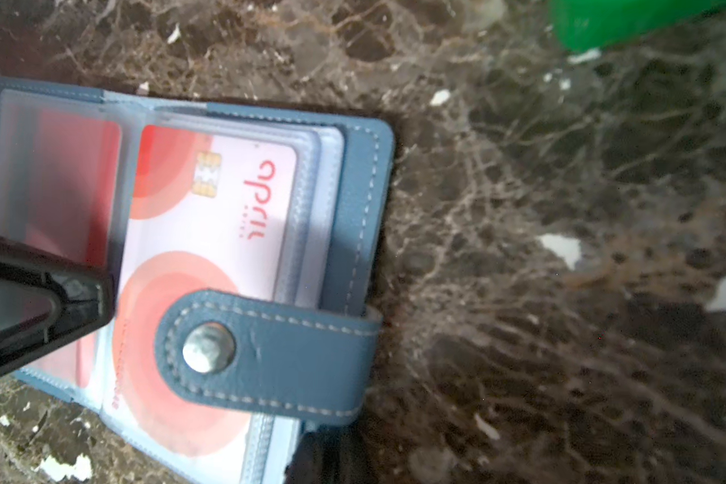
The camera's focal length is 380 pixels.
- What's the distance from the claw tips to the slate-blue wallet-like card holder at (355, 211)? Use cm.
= 5.6
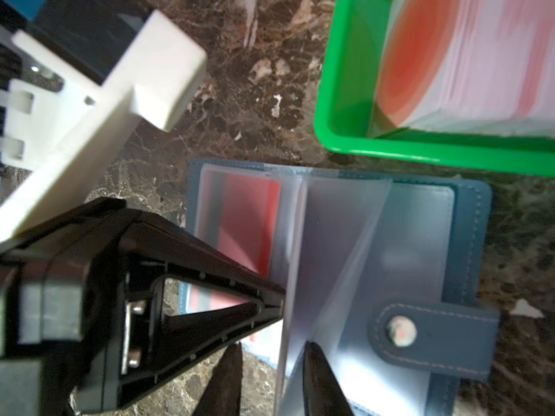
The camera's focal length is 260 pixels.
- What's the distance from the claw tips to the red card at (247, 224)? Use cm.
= 7.4
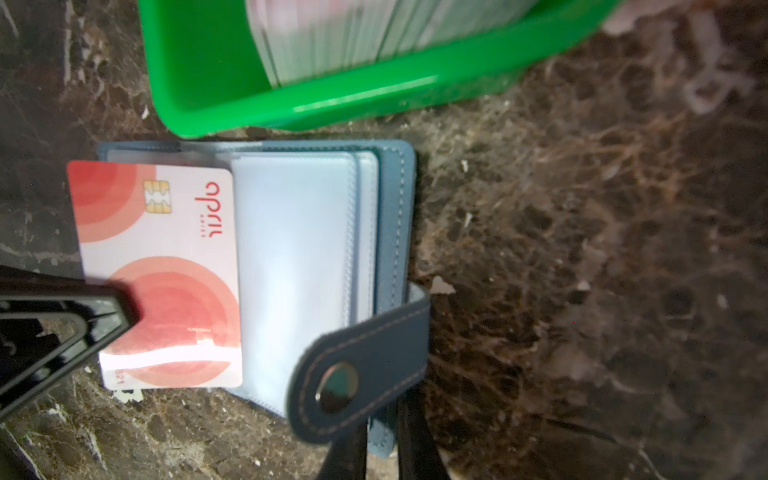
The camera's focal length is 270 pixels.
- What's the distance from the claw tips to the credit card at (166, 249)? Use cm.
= 9.5
